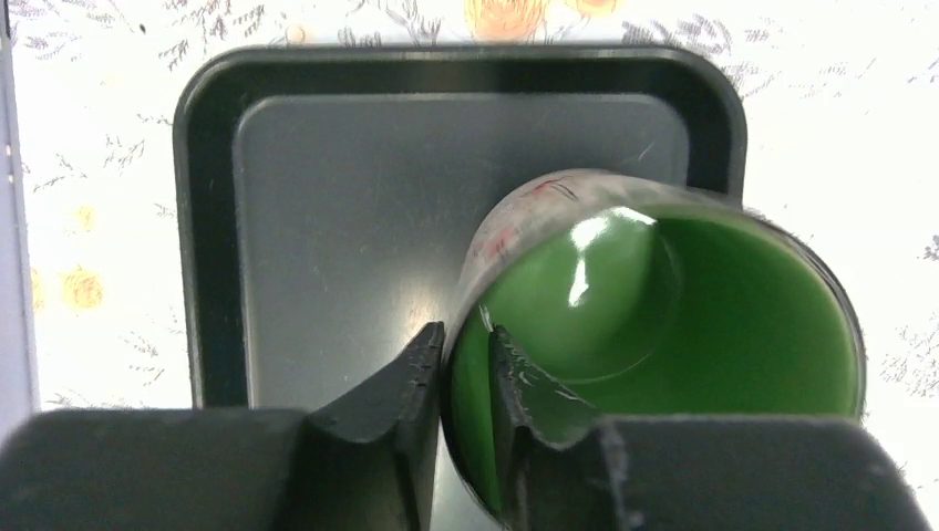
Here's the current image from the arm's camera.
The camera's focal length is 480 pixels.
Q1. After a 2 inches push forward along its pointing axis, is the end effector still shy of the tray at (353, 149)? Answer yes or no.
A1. Yes

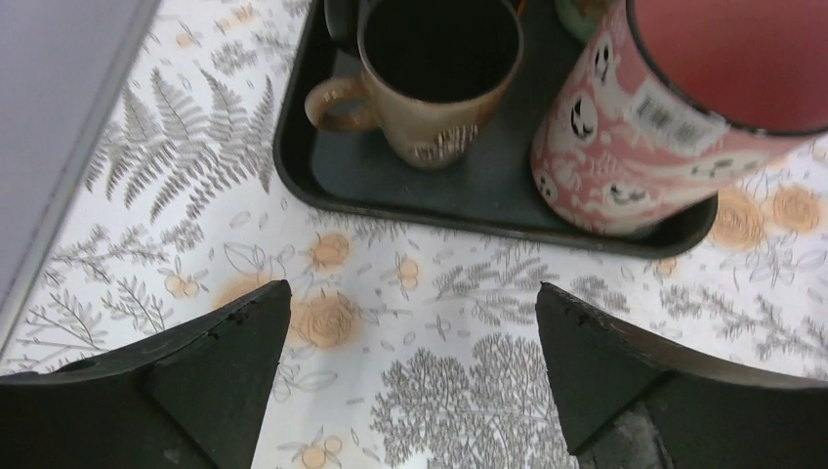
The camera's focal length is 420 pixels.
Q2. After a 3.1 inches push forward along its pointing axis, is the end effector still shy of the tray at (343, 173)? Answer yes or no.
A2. Yes

